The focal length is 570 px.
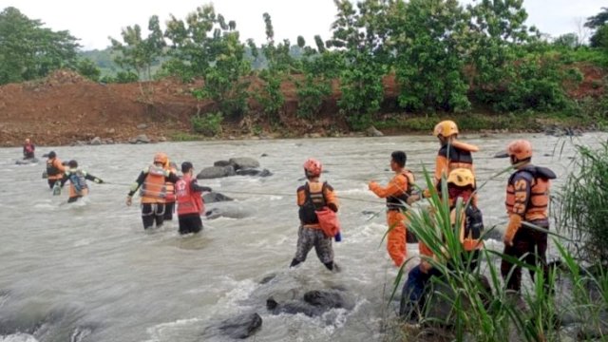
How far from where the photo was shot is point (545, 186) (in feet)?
18.0

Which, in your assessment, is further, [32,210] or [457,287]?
[32,210]

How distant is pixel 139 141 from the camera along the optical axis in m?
34.1

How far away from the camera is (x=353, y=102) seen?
34.7 m

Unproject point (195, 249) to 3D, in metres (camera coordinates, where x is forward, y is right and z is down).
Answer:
(9.52, -1.82, 1.31)

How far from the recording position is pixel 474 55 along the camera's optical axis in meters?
34.0

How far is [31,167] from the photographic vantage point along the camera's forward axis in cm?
2323

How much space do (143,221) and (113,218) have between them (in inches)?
87.0

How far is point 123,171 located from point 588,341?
20.1 metres

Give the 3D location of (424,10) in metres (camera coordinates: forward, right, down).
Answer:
(34.16, 7.23, -9.63)

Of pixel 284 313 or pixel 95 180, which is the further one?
pixel 95 180

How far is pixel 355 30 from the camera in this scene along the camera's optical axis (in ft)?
120

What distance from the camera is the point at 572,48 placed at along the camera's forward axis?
42531 mm

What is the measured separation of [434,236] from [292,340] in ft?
8.12

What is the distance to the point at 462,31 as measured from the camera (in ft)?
111

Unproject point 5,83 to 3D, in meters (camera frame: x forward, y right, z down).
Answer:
(45.31, -23.84, -7.01)

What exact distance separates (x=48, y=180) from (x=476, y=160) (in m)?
14.0

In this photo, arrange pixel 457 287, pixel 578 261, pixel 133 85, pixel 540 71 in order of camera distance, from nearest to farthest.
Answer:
1. pixel 457 287
2. pixel 578 261
3. pixel 540 71
4. pixel 133 85

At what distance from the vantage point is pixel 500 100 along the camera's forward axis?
35375 millimetres

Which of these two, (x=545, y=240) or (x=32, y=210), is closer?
(x=545, y=240)

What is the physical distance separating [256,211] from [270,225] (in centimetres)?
156

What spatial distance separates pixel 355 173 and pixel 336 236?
11.0m

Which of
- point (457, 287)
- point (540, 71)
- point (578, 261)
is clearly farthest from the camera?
point (540, 71)
